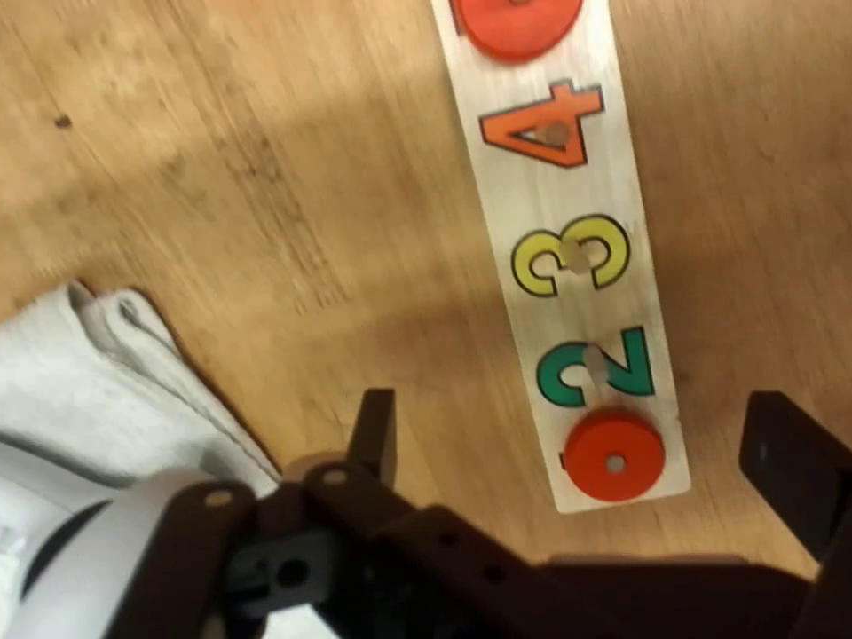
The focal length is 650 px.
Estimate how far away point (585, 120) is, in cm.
22.4
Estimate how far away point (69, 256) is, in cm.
25.7
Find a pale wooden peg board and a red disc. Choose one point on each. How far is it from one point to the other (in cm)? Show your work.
Pale wooden peg board: pixel (491, 200), depth ≈ 23.6 cm
Red disc: pixel (615, 475), depth ≈ 24.9 cm
Gap in the image plane ≈ 11.3 cm
Depth gap = 24.9 - 23.6 = 1.3 cm
Straight-line distance = √(gap in the image plane² + depth gap²) = √(11.3² + 1.3²) = 11.4 cm
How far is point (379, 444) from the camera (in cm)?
12.8
